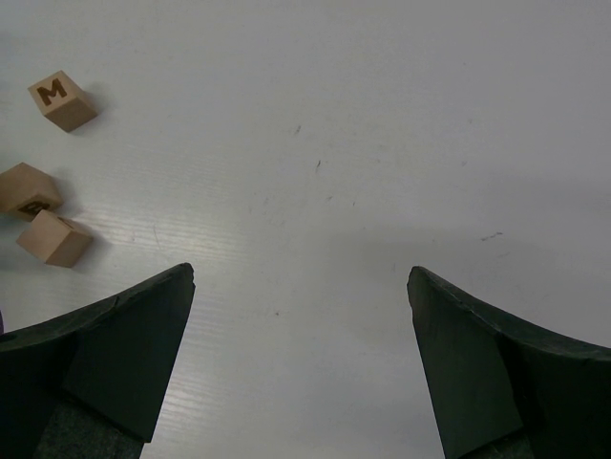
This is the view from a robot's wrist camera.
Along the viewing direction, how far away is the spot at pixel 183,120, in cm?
Approx. 31.5 cm.
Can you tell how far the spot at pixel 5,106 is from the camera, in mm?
Approx. 319 mm.
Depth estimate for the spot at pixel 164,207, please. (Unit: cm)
Approx. 30.0 cm.
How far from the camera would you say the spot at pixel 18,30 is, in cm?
Approx. 33.4 cm.
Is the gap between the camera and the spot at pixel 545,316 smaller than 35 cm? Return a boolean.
True
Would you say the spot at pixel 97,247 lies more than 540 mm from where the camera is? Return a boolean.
False
